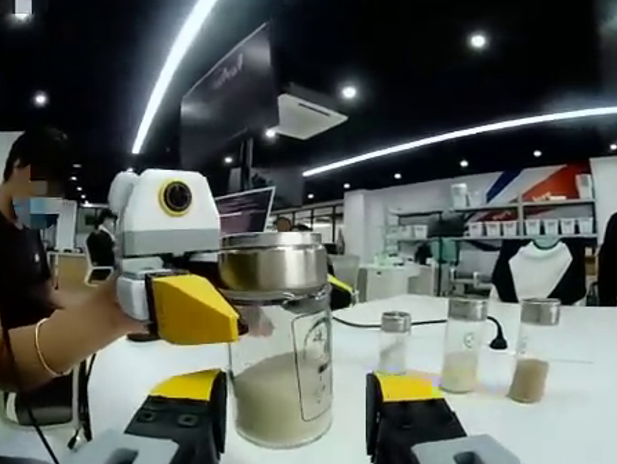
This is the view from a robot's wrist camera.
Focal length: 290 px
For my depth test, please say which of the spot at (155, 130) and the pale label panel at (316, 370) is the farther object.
the spot at (155, 130)
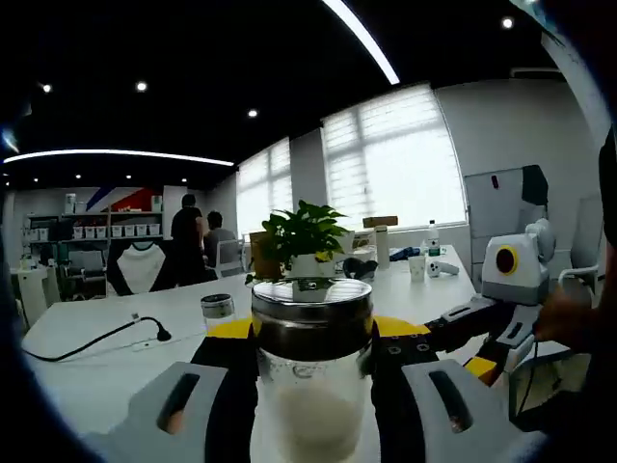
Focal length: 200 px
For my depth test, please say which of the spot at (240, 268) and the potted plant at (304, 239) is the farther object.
the spot at (240, 268)
